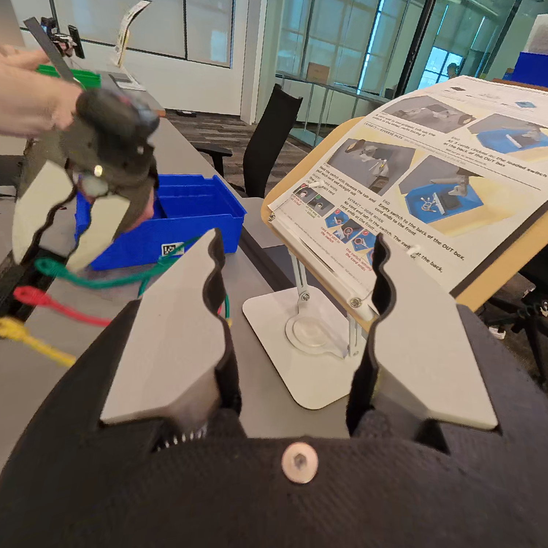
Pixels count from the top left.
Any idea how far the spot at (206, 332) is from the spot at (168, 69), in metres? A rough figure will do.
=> 5.56 m.
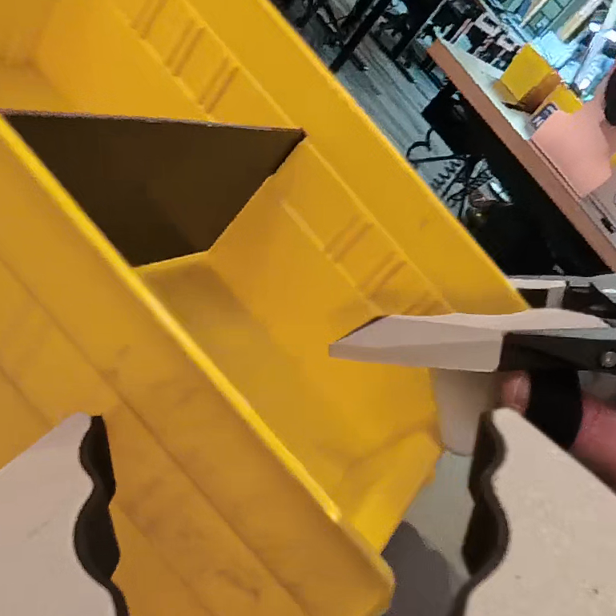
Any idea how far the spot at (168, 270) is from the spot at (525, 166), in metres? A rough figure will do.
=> 1.22 m.
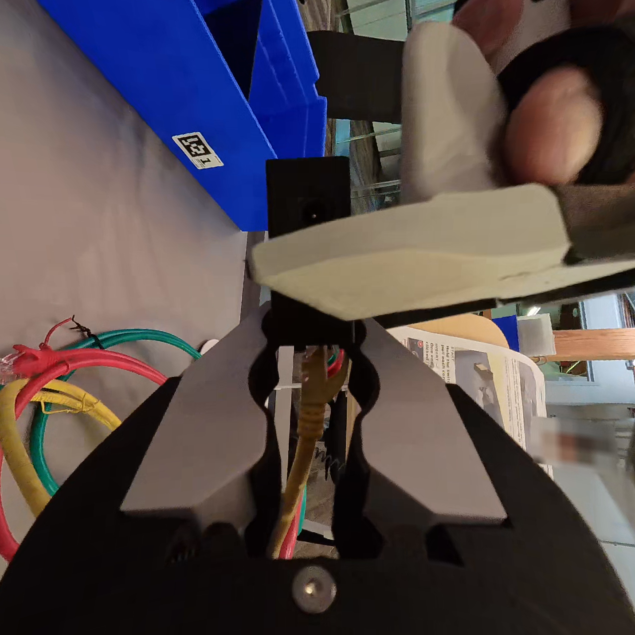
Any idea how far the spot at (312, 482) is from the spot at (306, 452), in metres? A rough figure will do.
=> 3.02 m.
